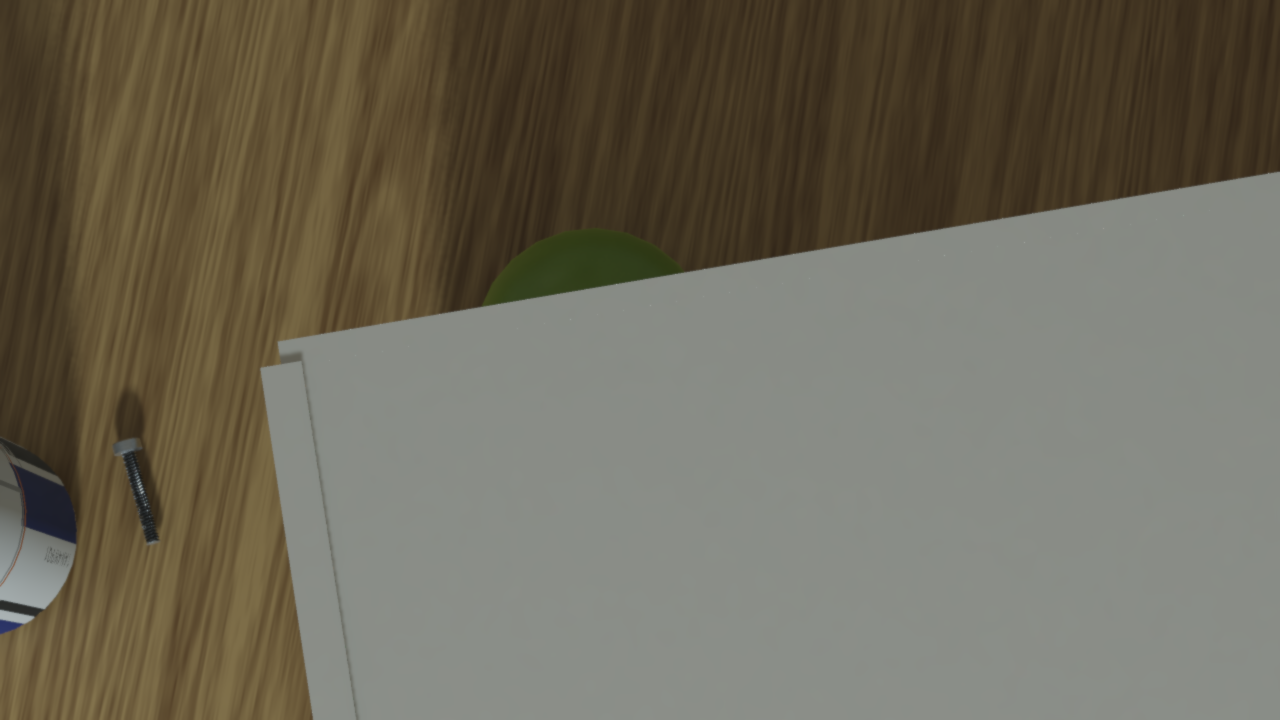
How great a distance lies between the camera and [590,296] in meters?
0.36

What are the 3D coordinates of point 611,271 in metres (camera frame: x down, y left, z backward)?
(-0.022, 0.007, -0.612)

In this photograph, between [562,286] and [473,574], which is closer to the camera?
[473,574]

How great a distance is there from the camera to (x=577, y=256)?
61.5 cm

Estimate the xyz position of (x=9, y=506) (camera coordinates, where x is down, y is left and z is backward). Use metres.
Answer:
(0.035, 0.149, -0.580)

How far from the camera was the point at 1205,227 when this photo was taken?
0.36 metres

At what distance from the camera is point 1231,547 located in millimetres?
354

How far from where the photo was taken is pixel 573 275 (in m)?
0.61

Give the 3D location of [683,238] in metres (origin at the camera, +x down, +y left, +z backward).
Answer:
(-0.033, -0.012, -0.667)

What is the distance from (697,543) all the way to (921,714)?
4.0 centimetres

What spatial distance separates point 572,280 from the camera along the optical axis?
2.003ft

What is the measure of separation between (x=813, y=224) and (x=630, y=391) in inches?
12.51

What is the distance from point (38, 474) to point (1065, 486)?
0.34m

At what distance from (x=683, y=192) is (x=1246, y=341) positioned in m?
0.32

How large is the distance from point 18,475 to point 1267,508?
1.126ft

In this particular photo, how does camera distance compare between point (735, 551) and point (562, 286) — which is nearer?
point (735, 551)

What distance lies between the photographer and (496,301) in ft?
2.03

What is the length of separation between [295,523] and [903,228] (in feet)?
1.12

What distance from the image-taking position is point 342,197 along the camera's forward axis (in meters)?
0.67

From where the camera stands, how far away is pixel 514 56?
67.5 cm
